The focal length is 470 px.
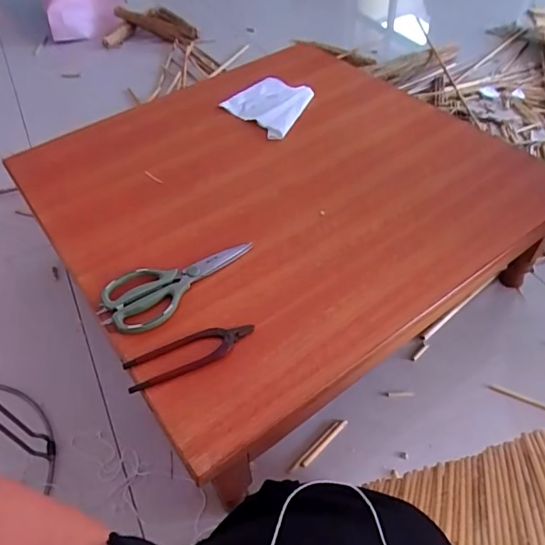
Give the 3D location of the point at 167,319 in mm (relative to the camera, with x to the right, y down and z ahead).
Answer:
(-133, 60, 599)

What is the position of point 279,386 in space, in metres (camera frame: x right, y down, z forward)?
(0.008, 0.127, 0.528)

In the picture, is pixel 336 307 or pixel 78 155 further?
pixel 78 155

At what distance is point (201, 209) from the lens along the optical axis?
2.428 feet

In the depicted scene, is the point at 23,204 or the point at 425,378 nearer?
the point at 425,378

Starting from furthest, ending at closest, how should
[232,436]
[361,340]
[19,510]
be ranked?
[361,340], [232,436], [19,510]

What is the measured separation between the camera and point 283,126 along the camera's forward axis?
35.06 inches

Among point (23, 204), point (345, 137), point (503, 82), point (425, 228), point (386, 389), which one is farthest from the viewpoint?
point (503, 82)

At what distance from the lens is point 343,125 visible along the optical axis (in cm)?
86.8

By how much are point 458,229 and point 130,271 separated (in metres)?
0.470

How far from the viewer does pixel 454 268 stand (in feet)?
2.053

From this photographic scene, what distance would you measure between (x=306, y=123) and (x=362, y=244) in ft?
1.087

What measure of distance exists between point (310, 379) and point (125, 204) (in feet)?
1.371

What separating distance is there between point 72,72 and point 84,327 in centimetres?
130.0

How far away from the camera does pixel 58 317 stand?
37.39 inches

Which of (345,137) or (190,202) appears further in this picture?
(345,137)

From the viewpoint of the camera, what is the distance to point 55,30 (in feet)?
6.025

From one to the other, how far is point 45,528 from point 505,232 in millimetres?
643

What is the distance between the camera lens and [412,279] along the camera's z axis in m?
0.624

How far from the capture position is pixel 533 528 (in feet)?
1.283

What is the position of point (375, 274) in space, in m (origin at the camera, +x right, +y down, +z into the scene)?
(0.138, 0.003, 0.632)

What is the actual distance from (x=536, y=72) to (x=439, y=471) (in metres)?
1.278

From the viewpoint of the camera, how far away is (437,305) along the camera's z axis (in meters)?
0.594
